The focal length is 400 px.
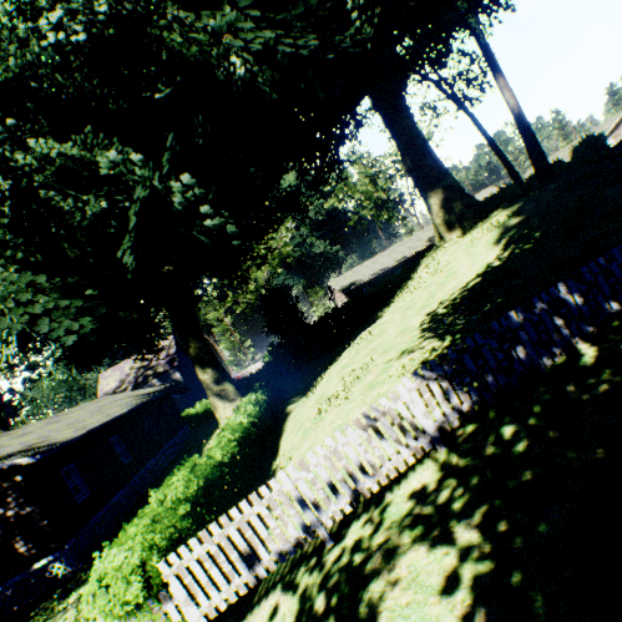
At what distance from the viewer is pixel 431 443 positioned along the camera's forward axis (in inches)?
289

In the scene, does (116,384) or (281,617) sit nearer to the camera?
(281,617)

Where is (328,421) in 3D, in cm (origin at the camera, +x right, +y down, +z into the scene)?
(55, 326, 1171)

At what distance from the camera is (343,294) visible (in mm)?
53324

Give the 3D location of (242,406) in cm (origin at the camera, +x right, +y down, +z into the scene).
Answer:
(-329, 469, 1966)

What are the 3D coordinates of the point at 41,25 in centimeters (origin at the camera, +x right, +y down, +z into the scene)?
(-824, -878, 1261)

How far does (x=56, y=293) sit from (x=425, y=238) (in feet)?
147

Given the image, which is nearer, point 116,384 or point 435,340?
point 435,340

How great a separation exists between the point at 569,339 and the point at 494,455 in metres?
2.83

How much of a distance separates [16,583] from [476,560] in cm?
1779

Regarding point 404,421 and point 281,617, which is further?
point 404,421

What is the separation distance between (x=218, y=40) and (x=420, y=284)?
13.6 m

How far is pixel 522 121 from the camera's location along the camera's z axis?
20.6 metres

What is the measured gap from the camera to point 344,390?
13.0 metres

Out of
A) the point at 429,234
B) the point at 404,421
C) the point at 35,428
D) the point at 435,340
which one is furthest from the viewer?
the point at 429,234

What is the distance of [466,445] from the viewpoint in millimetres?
6695

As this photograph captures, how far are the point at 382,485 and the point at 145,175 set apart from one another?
12.0m

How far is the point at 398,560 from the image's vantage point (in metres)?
5.66

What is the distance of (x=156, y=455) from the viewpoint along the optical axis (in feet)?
85.9

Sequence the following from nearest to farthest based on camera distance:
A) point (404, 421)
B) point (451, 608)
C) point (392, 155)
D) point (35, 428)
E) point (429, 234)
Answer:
point (451, 608)
point (404, 421)
point (35, 428)
point (429, 234)
point (392, 155)

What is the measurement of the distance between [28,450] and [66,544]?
3847 mm

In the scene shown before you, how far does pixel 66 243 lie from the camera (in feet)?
62.9

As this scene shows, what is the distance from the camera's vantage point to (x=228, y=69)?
16.9 m
